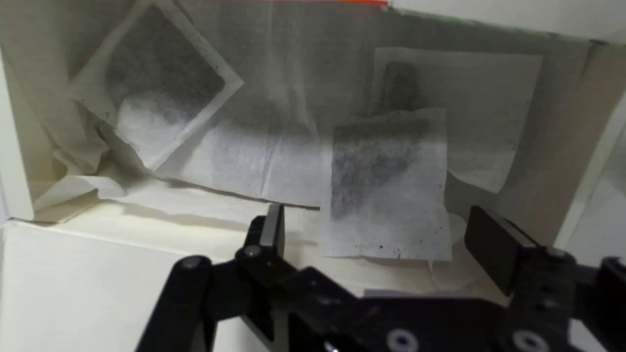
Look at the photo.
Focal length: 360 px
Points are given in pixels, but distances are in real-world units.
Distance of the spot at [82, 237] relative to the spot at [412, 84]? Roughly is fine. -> Around 7 in
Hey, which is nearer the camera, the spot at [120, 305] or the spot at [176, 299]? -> The spot at [176, 299]
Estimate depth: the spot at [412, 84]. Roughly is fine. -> Around 7 in
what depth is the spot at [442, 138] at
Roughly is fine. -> Around 7 in
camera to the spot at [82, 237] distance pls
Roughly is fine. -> Around 7 in
